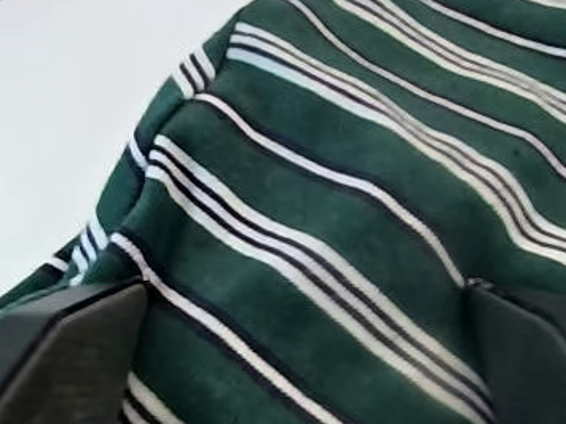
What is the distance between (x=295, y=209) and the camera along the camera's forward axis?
100 millimetres

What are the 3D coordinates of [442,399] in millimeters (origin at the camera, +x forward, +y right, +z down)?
(83, 28, 33)

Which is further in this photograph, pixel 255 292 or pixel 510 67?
pixel 510 67

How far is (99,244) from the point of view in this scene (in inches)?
4.04

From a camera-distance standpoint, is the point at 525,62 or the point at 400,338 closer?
the point at 400,338

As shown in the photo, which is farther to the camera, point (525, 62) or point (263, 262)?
point (525, 62)

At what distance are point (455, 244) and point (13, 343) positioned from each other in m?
0.08

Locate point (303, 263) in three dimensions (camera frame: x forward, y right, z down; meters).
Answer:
(0.092, 0.004, 0.010)

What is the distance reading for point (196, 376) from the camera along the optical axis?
3.32 inches

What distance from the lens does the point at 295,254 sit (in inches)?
3.67

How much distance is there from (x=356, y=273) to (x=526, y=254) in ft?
0.12

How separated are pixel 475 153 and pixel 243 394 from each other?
0.243 feet

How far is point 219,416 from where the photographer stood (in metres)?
0.08

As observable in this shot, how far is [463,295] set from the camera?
93mm

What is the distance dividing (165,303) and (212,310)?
0.01 meters

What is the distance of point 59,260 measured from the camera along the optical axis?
11.6cm

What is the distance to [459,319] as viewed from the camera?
0.299 feet

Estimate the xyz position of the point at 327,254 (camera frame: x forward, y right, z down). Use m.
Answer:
(0.093, 0.009, 0.008)

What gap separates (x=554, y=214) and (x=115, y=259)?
0.09 meters

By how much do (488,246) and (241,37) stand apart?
82 mm

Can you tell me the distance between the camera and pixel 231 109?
0.12 metres
